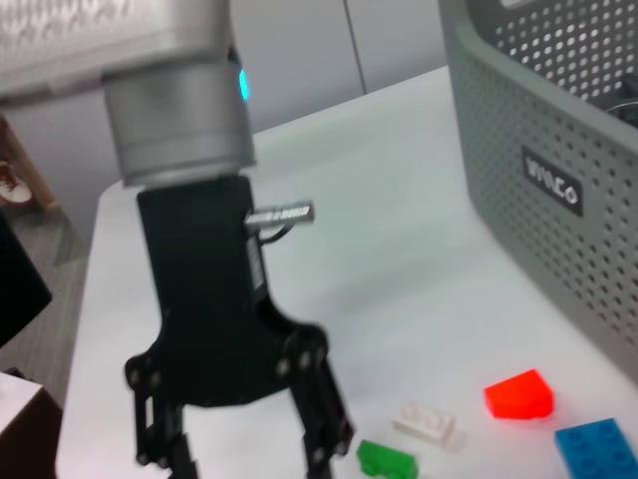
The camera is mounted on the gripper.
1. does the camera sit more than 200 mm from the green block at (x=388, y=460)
yes
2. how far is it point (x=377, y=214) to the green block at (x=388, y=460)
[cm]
approx. 23.5 cm
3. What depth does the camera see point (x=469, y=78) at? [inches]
approx. 14.6 in
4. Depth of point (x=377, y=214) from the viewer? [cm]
approx. 51.0 cm
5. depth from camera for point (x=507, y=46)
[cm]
approx. 45.3 cm
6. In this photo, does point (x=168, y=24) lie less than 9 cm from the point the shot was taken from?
no
